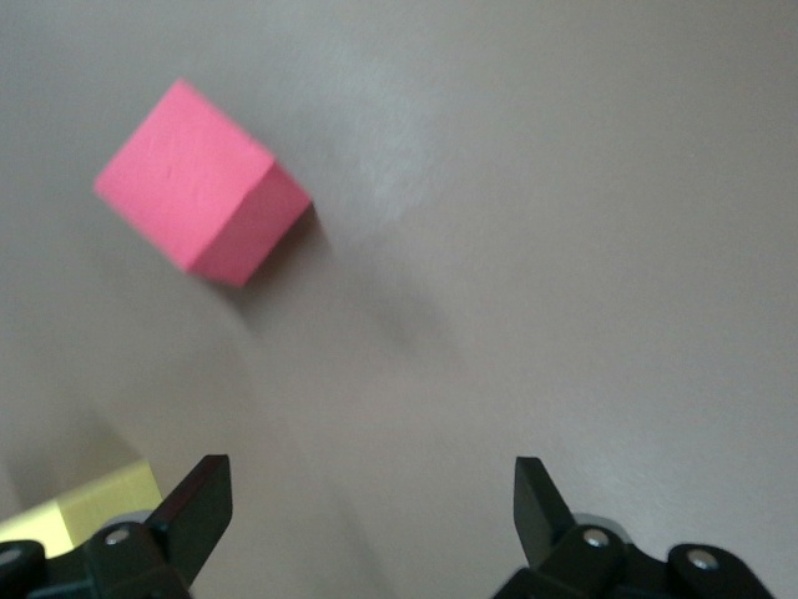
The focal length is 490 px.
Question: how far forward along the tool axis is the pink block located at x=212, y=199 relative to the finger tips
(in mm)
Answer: Still 48 millimetres.

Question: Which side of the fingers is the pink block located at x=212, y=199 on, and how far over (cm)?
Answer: 7.0 centimetres to the left.

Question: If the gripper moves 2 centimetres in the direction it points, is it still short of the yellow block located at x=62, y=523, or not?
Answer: Yes.

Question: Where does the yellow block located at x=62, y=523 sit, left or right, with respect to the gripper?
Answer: Left, no doubt.

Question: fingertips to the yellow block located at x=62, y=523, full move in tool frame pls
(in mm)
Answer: It's 132 millimetres to the left, 32 millimetres down and 34 millimetres forward.

